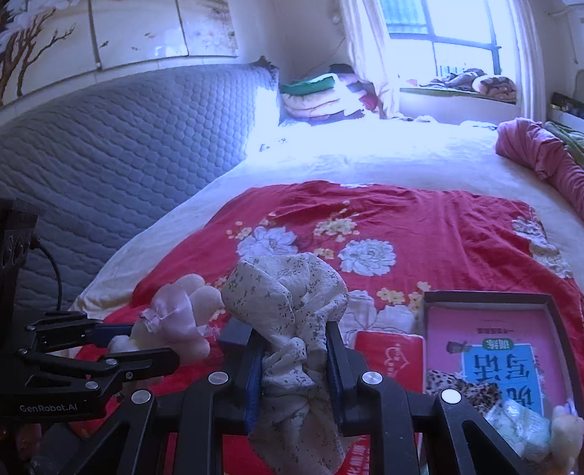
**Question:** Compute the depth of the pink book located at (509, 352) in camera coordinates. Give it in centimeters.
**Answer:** ~21.8 centimetres

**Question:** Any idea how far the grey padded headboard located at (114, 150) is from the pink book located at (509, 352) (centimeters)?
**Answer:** ~106.4 centimetres

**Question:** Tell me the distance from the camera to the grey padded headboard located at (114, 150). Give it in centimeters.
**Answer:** ~67.2 centimetres

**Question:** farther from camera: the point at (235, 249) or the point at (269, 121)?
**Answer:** the point at (269, 121)

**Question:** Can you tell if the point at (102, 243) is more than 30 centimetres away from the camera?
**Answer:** yes

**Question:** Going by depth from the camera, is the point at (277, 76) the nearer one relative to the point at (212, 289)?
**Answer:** no

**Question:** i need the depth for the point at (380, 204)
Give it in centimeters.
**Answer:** ~59.1 centimetres

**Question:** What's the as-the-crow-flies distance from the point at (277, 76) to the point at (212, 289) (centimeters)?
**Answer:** ~196.8 centimetres

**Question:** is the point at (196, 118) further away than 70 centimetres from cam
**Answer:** yes

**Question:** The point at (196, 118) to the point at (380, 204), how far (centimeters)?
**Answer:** ~89.0 centimetres

